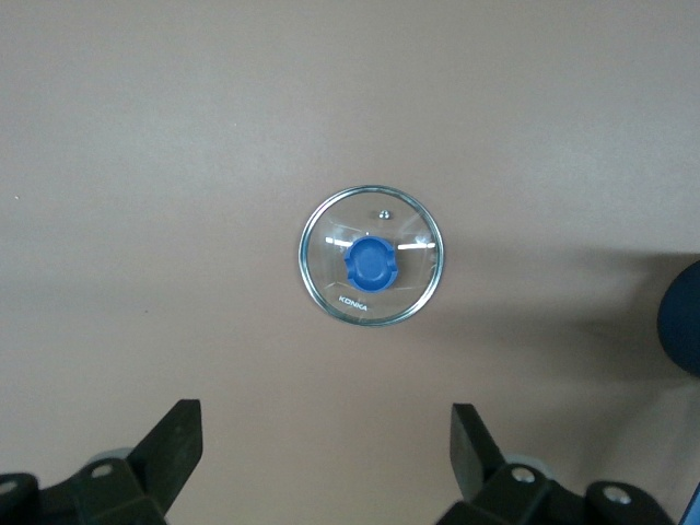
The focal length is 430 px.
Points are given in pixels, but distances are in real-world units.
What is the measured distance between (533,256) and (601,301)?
0.339 feet

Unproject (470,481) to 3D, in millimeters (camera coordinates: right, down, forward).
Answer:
(35, 64, 126)

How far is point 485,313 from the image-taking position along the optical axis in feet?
1.725

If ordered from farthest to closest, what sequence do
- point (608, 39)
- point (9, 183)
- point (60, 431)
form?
point (60, 431) → point (9, 183) → point (608, 39)

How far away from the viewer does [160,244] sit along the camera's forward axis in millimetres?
522

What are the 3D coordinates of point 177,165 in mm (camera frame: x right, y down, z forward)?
(-211, -122, 506)

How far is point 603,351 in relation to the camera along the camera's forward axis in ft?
1.737

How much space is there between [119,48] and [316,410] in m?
0.498

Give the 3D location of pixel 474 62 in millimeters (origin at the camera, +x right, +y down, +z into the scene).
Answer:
(138, -233, 480)

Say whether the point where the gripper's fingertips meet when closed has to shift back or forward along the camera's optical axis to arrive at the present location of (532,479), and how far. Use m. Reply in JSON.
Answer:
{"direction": "back", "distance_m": 0.062}

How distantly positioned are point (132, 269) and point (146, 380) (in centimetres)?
14.7

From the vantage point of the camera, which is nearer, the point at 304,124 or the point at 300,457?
the point at 304,124

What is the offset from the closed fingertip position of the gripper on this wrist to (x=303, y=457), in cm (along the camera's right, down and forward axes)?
(-5.6, 19.2, 39.9)

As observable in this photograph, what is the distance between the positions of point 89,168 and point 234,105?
0.640 ft

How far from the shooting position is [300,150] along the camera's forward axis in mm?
501

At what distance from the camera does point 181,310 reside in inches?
21.06

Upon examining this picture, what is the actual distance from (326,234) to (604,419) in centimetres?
42.9

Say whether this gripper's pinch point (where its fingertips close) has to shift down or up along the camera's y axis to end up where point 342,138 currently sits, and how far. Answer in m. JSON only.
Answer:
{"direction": "up", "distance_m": 0.213}

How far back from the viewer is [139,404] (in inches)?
21.92

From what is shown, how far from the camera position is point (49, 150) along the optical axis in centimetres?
50.7

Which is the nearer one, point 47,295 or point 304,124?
point 304,124

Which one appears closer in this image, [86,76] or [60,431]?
[86,76]

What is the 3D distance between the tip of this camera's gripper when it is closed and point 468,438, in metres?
0.060

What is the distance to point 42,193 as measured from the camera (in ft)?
1.692

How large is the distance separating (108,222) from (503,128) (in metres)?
0.489

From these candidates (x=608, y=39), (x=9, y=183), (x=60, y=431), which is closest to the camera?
(x=608, y=39)

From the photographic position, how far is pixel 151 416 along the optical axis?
0.559 meters
